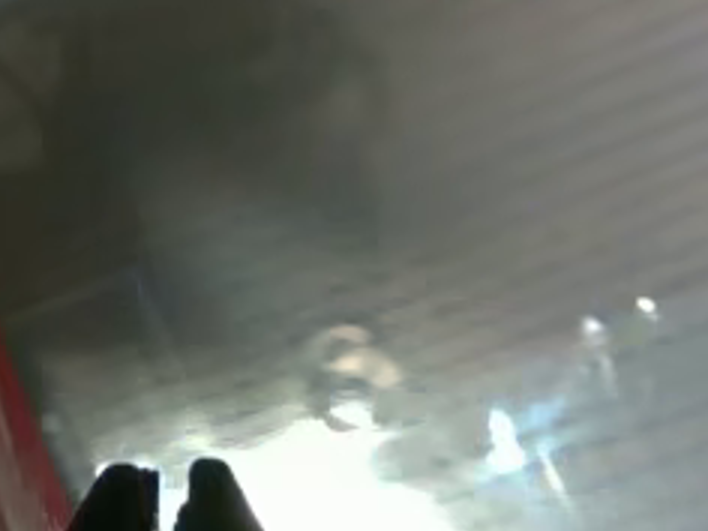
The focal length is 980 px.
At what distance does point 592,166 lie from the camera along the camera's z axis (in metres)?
0.116

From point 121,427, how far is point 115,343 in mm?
11

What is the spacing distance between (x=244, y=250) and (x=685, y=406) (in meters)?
0.056

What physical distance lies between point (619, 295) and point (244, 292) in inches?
1.70

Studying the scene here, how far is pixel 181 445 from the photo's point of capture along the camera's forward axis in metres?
0.116

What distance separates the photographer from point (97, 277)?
4.25 inches

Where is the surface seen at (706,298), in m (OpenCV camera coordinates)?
(0.039, 0.003, 0.124)

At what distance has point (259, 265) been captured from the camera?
0.112 meters

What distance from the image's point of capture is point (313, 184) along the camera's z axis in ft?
0.361

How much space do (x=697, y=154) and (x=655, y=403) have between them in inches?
1.18

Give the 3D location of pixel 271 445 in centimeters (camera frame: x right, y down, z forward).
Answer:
(-1.0, 2.1, 11.8)

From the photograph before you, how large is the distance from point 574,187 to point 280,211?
0.033m

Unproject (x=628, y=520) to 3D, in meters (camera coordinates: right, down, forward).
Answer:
(0.032, 0.030, 0.131)

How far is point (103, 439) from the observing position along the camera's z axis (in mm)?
114

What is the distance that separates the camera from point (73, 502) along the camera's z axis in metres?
0.115

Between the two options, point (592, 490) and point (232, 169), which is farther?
point (592, 490)

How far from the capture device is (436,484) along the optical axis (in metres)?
0.124

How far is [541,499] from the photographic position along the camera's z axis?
12.8cm

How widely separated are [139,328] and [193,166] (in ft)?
0.065

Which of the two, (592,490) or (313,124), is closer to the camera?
(313,124)
